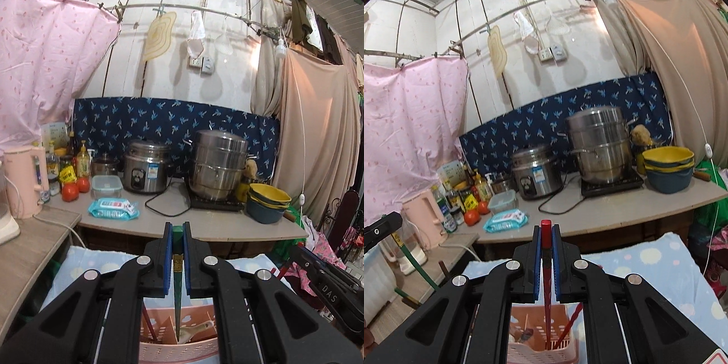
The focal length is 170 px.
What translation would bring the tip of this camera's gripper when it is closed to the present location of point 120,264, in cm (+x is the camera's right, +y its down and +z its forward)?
(-16.8, 20.0, 29.8)

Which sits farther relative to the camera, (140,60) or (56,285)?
(140,60)

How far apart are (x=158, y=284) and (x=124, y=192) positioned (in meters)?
0.839

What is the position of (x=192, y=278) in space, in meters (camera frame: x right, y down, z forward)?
(0.005, 0.045, 0.073)

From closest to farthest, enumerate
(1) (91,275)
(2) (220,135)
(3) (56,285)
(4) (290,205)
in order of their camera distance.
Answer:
1. (1) (91,275)
2. (3) (56,285)
3. (2) (220,135)
4. (4) (290,205)

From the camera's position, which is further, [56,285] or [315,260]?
[56,285]

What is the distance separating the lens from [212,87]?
1085mm

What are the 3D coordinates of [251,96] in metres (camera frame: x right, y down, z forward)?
(0.534, -0.650, 1.123)

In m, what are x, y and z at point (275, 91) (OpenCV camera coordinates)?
(0.668, -0.639, 0.971)

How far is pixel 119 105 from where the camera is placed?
3.175 ft

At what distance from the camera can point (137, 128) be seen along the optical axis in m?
1.030

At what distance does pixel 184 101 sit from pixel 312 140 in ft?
3.090

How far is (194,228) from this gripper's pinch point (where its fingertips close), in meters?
0.551

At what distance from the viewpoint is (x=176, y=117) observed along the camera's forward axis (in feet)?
3.353

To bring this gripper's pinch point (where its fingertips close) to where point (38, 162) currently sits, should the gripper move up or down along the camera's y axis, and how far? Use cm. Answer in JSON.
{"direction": "up", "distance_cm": 10.2}

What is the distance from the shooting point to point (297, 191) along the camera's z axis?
1.111 meters

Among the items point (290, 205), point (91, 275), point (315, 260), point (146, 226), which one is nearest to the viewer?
point (91, 275)

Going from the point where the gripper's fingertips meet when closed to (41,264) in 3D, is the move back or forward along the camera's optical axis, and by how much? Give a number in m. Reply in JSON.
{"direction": "forward", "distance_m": 0.155}

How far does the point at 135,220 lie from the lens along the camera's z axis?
2.102 ft

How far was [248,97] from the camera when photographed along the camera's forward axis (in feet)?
3.708

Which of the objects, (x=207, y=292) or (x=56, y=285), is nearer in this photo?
(x=207, y=292)

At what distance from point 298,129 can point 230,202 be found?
72.0cm

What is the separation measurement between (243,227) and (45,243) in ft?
2.487

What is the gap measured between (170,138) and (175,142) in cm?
4.4

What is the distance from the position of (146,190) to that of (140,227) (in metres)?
0.283

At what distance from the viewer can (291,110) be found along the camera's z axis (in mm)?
918

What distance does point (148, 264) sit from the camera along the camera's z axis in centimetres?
7.6
